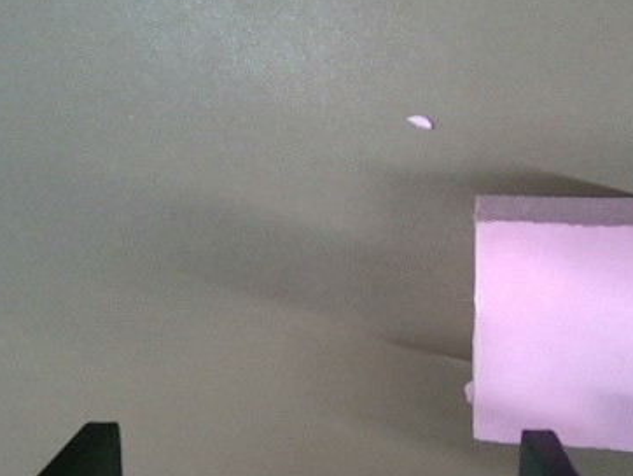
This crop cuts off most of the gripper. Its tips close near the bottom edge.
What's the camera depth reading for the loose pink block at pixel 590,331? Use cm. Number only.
17.8

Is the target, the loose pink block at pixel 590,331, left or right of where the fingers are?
right

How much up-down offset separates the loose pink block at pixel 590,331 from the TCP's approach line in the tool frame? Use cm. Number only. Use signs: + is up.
+2.8

